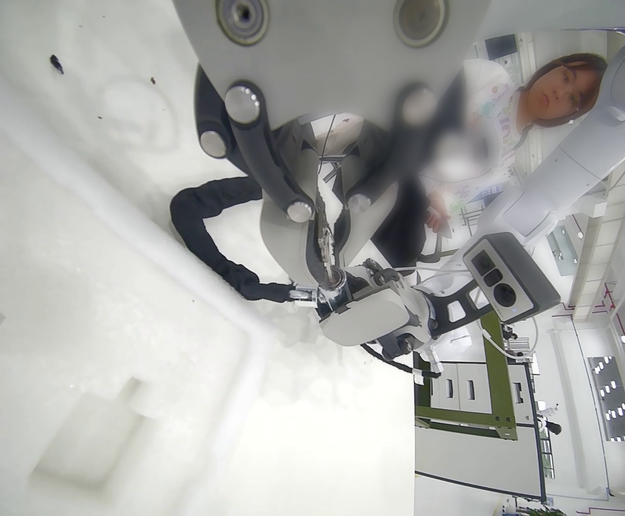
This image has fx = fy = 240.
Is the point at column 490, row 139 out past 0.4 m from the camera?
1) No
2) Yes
2
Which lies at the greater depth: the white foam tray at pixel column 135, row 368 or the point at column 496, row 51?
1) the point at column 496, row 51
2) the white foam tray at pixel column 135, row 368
1
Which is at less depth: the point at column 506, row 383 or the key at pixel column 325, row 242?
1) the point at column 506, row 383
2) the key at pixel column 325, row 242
2
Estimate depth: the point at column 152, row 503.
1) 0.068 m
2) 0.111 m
2
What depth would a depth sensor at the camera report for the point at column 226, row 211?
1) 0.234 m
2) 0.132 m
1
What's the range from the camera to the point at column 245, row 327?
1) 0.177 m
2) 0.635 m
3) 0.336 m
1
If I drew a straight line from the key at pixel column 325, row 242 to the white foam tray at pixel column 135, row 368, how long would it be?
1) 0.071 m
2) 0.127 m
2
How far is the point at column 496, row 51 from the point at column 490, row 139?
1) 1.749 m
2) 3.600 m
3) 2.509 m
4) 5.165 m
4
